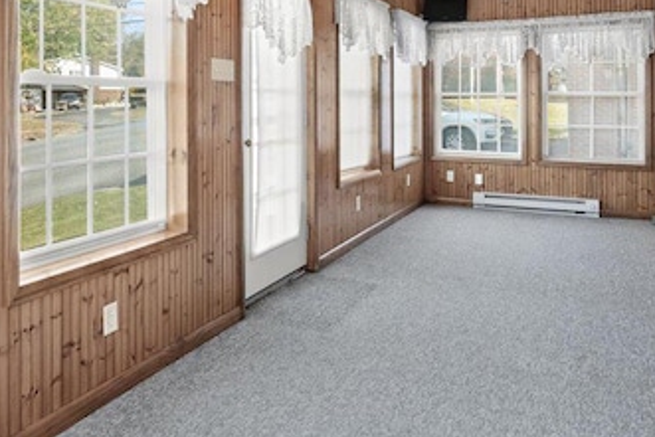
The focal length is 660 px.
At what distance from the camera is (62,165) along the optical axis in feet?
8.68

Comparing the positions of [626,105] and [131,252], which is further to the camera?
[626,105]

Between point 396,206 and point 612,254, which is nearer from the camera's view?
point 612,254

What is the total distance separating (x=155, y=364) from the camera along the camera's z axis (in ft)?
10.3

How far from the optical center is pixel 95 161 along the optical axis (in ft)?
9.29

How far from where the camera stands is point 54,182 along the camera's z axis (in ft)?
8.61

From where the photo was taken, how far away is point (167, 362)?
322 centimetres

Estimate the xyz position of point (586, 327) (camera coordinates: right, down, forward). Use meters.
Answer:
(1.44, 0.60, 3.91)

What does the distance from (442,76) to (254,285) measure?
4872mm

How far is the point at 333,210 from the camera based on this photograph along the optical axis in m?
5.35

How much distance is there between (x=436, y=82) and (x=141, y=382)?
612 cm

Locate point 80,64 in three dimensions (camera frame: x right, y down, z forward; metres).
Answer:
(-1.06, -0.66, 2.69)

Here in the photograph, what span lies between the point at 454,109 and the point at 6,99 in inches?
261

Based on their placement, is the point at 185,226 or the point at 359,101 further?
the point at 359,101

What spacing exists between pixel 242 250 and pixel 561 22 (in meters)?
5.17

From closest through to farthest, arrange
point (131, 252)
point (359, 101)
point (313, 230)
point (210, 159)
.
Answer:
point (131, 252) < point (210, 159) < point (313, 230) < point (359, 101)

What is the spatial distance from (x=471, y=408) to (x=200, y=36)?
7.24ft

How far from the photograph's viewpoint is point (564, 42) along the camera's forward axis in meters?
7.40

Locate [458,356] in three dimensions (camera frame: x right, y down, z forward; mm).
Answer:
(639, 683, 3443)

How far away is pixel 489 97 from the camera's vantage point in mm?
8038

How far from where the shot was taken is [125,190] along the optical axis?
3.05 meters

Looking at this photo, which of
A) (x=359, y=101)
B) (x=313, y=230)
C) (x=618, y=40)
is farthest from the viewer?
(x=618, y=40)

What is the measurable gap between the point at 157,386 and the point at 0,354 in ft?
2.82
